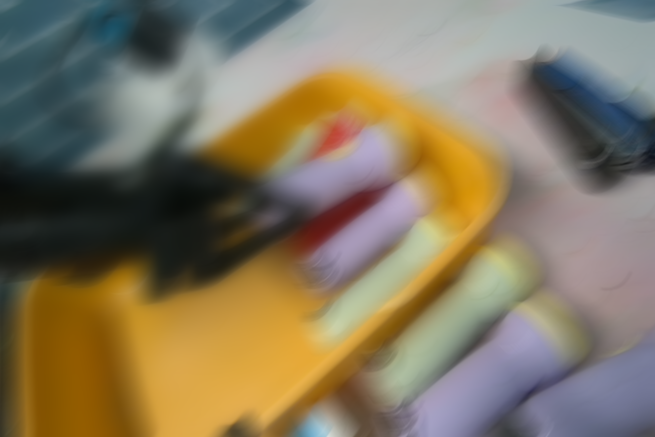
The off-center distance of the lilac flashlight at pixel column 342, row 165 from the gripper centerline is 0.017m to the left.
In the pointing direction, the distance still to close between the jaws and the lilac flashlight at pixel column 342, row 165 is 0.222m.
